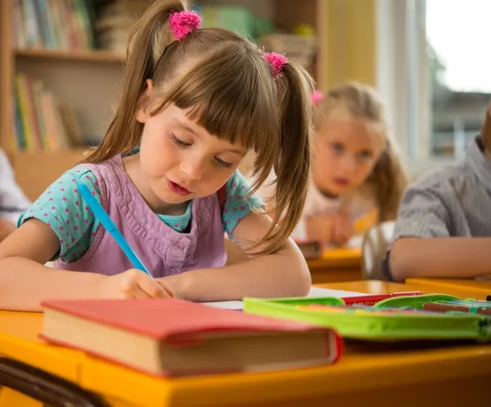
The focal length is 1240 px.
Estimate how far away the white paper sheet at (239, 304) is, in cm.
150.3
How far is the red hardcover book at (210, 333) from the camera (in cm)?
98.7
